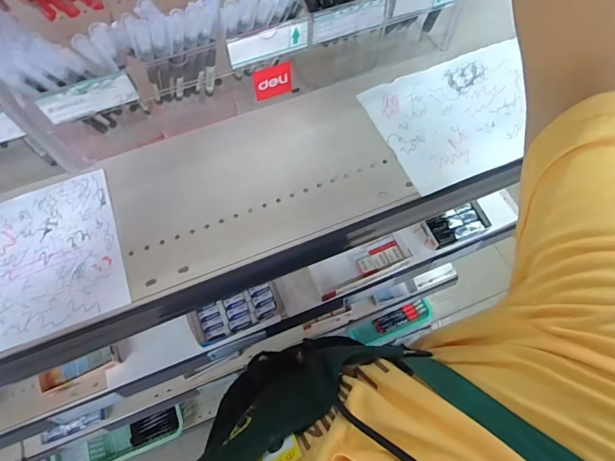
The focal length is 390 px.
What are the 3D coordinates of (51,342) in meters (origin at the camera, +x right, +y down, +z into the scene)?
(-0.222, 0.098, 0.343)

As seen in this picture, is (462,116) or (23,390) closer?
(462,116)

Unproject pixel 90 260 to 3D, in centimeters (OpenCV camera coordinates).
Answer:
(-19.9, 2.8, 36.1)

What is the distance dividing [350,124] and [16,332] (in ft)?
1.197

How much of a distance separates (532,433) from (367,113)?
0.324 m

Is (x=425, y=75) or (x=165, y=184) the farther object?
(x=425, y=75)

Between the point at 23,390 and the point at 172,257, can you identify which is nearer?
the point at 172,257

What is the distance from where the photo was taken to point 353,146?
1.345ft

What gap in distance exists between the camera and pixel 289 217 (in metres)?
0.379

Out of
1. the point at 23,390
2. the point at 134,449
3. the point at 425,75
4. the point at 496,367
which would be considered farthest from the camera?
the point at 134,449

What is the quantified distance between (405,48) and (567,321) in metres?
0.369

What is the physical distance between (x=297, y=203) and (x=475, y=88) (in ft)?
0.798

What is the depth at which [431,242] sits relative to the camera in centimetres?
67.5

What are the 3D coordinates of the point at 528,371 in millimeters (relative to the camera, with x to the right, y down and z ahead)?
(124, 79, 222)

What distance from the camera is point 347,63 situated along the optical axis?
18.76 inches

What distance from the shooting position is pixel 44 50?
0.292 metres

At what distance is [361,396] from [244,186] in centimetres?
21.8

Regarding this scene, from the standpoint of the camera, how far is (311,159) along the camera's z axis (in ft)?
1.322

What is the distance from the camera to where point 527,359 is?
0.740 ft

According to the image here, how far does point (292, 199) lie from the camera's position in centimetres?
38.7

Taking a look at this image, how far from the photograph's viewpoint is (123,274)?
1.169 ft

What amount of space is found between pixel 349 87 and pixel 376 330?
3.311 feet

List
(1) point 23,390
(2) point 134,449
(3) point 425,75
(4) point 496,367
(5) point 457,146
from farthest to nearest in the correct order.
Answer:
(2) point 134,449
(1) point 23,390
(3) point 425,75
(5) point 457,146
(4) point 496,367
